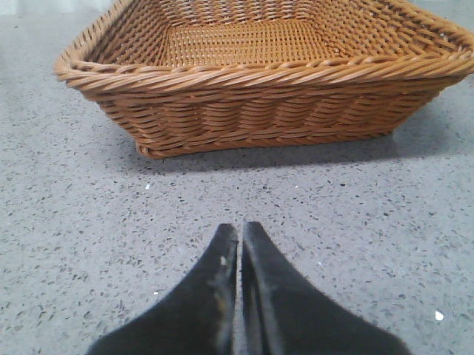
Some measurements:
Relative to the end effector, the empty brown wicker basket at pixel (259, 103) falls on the right.
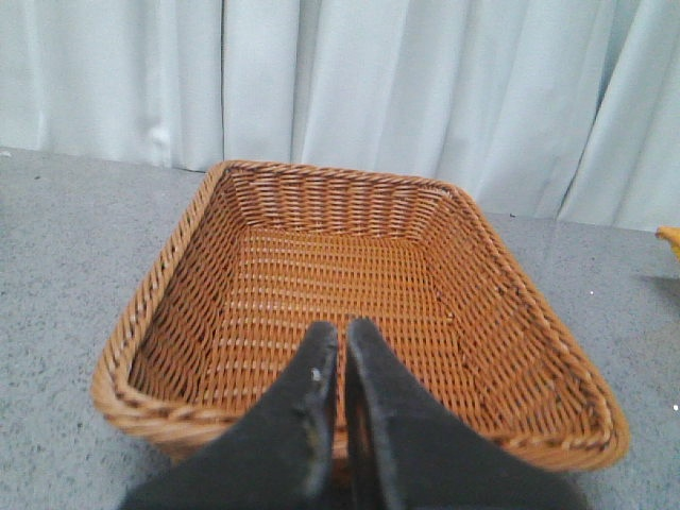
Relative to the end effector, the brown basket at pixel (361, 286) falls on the right.
